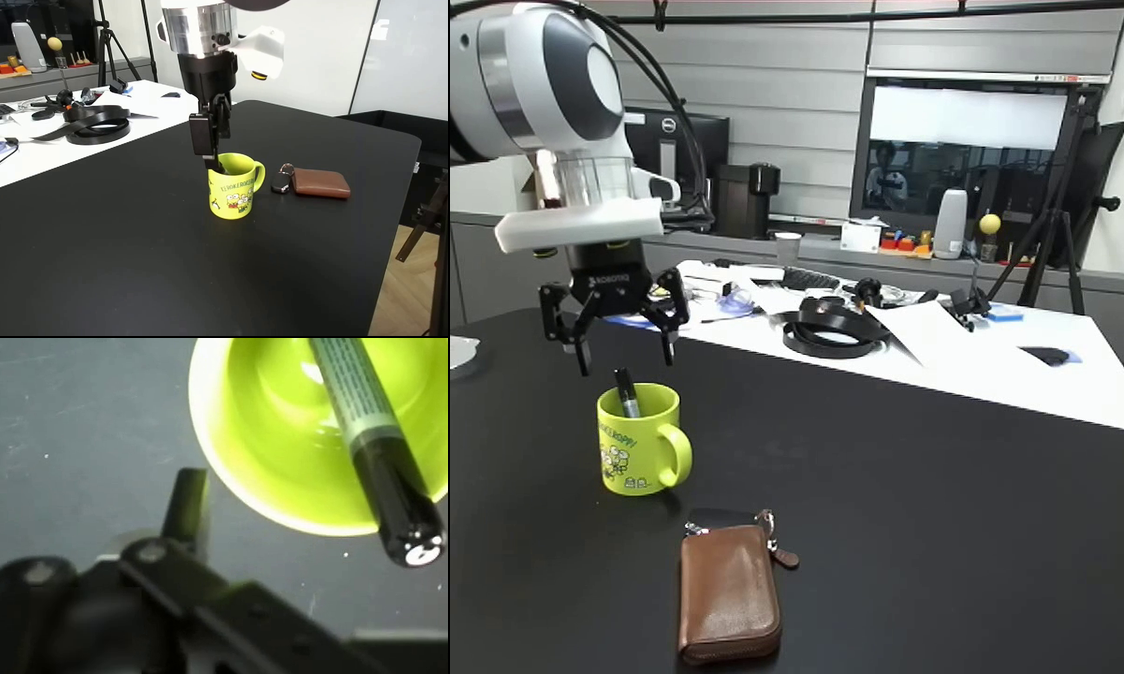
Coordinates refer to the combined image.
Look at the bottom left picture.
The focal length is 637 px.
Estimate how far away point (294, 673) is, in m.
0.08
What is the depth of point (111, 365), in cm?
29.4
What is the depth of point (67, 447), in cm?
31.0
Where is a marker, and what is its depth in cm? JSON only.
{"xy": [349, 374], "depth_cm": 19.7}
